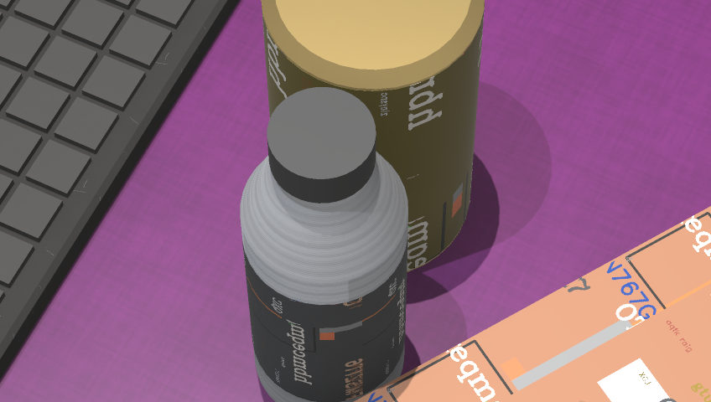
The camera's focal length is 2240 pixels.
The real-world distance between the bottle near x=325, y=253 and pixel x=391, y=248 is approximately 2 cm.
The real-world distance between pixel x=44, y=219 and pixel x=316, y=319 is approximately 13 cm.
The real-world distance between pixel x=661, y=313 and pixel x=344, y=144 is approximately 15 cm.
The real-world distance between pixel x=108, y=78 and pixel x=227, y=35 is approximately 5 cm.
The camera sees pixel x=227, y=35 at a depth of 80 cm.
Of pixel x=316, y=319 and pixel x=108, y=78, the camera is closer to pixel x=316, y=319.
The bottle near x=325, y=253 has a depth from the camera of 63 cm.
